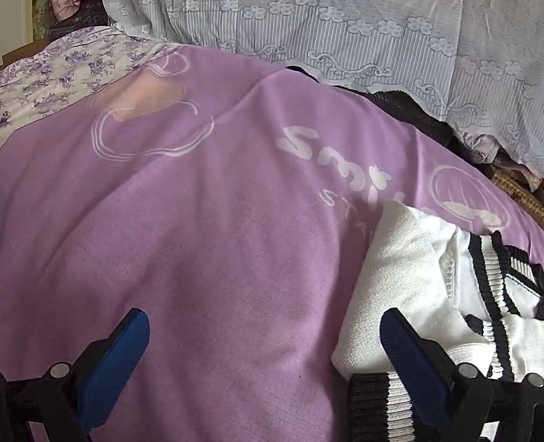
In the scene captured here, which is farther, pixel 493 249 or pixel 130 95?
pixel 130 95

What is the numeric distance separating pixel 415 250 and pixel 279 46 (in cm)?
52.9

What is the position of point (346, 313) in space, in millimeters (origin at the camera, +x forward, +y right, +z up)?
(185, 53, -64)

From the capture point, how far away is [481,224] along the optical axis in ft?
1.032

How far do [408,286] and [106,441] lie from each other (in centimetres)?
22.4

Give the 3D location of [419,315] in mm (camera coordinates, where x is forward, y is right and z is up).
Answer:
(192, 117, -73)

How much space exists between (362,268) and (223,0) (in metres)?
0.623

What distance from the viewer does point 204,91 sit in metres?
0.376

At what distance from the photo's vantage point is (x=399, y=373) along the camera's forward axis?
0.086 metres

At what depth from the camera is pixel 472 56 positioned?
0.381 m

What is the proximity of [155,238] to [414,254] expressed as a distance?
0.200 meters

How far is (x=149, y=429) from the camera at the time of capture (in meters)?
0.104

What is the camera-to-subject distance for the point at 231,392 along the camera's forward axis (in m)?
0.128

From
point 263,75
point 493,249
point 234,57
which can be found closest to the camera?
point 493,249

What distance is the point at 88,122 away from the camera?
0.891 ft

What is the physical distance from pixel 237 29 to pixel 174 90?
0.291 m

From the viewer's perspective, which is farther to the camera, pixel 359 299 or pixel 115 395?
pixel 359 299

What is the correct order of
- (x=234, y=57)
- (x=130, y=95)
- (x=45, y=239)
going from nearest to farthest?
(x=45, y=239) → (x=130, y=95) → (x=234, y=57)

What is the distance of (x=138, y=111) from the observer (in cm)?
30.9

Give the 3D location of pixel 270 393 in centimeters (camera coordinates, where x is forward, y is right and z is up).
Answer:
(13.5, 0.0, -9.5)

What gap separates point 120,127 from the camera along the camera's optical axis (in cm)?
27.6

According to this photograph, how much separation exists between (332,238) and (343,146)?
6.14 inches

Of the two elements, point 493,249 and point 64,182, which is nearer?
point 64,182
